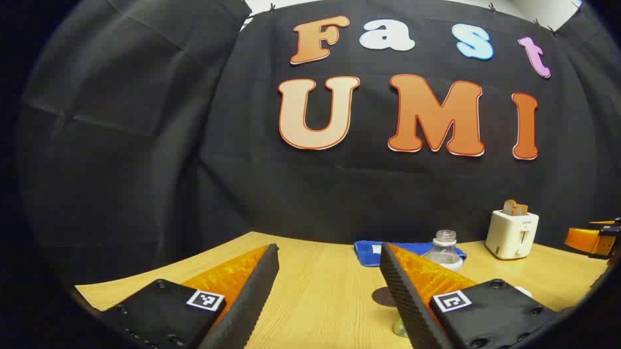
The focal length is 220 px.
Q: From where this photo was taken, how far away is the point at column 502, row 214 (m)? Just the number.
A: 0.46
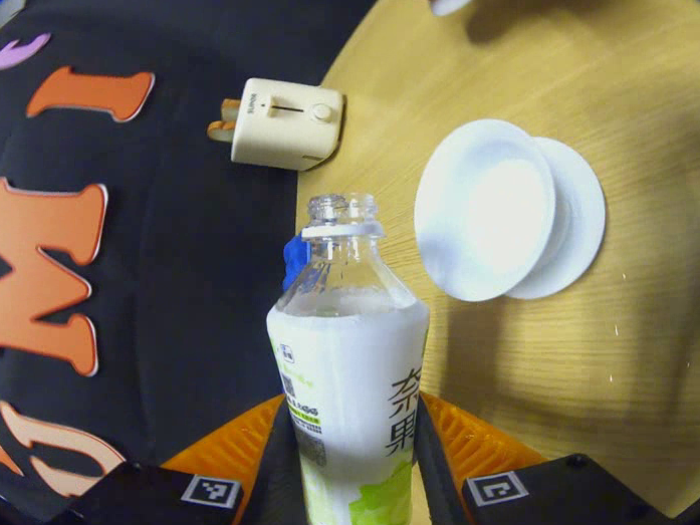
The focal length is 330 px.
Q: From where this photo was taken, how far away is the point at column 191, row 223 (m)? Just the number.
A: 0.54
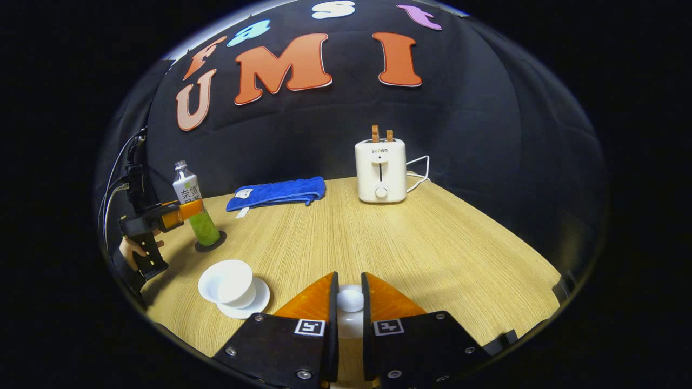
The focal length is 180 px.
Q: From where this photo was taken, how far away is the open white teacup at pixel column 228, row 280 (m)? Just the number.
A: 0.14
